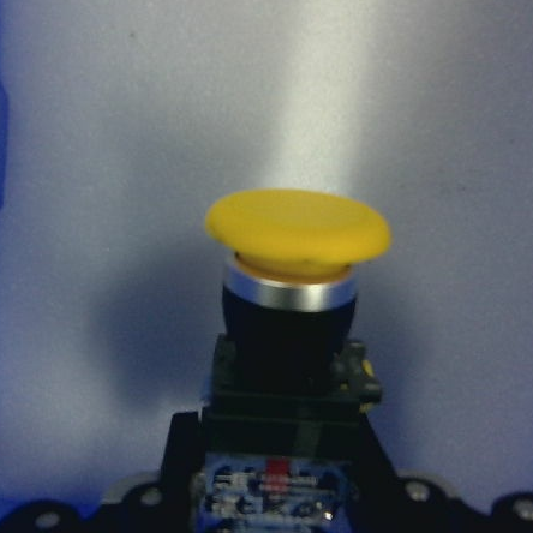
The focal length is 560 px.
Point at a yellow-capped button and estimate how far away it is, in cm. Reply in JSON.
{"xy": [298, 233], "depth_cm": 12.4}
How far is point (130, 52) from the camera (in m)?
0.148
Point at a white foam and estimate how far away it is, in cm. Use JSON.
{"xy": [433, 89], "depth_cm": 14.8}
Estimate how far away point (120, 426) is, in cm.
17.8
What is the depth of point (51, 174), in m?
0.158
